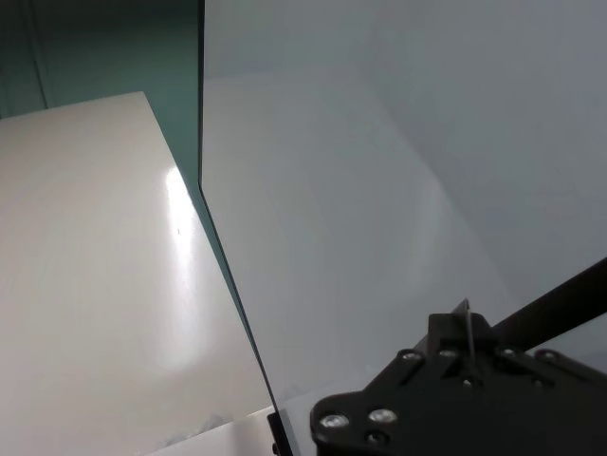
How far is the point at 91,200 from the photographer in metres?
1.517

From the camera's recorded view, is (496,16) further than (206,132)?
No

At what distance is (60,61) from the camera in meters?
1.870

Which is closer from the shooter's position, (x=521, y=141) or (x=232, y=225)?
(x=521, y=141)

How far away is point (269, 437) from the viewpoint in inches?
41.10

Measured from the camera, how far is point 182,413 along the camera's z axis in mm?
1185

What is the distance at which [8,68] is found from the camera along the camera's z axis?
181.5cm

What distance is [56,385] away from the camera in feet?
3.901

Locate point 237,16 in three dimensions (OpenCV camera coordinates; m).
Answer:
(-0.066, -0.195, 0.515)

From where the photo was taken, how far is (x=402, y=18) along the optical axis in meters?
0.270

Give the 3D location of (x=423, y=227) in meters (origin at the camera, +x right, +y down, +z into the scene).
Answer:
(0.059, -0.004, 0.302)

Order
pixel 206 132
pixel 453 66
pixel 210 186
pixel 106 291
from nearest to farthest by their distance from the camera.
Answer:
pixel 453 66 → pixel 206 132 → pixel 210 186 → pixel 106 291

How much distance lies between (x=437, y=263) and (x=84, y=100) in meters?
1.775

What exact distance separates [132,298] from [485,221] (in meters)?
1.209

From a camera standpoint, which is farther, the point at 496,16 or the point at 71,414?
the point at 71,414

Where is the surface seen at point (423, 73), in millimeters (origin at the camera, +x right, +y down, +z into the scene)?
(51, -75, 266)

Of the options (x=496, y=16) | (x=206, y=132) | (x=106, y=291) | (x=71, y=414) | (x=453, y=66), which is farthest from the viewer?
(x=106, y=291)

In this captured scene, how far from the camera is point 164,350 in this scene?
50.01 inches

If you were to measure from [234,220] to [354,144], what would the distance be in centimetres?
44.1

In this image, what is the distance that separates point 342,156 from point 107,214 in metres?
1.246

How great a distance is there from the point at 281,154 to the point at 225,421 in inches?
31.80

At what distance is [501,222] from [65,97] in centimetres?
184.4

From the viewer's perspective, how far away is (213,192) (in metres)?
0.870
